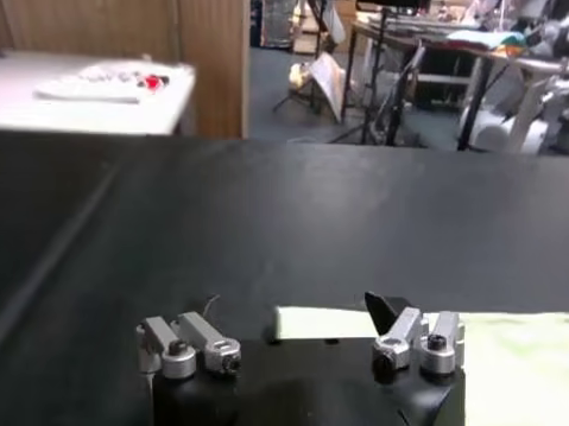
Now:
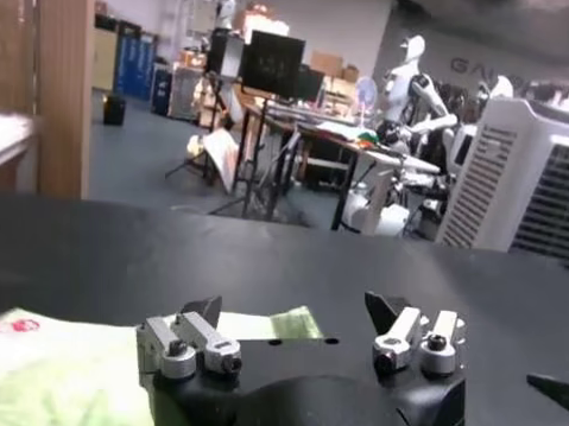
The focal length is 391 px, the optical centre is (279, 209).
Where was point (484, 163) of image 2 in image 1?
out of view
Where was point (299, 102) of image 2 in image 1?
[409, 11]
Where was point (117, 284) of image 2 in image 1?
[381, 224]
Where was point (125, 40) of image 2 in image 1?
out of view
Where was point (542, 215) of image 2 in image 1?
out of view
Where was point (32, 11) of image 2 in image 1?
out of view
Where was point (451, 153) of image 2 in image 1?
out of view
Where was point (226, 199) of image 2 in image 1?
[339, 128]
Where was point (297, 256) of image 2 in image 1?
[526, 186]
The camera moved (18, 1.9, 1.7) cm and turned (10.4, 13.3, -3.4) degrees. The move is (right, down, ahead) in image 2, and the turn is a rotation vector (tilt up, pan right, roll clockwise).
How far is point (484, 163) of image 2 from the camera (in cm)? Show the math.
Same point in image 1: out of view, so can't triangulate
Estimated depth ≈ 145.9 cm
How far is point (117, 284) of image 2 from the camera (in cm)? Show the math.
Same point in image 1: (381, 224)
Lens distortion: small
With the camera's turn undone = (381, 224) rotated by (-10.4, -13.3, 3.4) degrees = (286, 298)
Parallax in x = 286 - 117 = 169 px
Pixels from centre = 286 - 279 = 7 px
Depth = (focal length * move right - pixels from centre * move ahead) / parallax = (391 * 18 - 7 * 1.7) / 169 = (7038 - 11.9) / 169 = 7026.1 / 169 = 41.6 cm
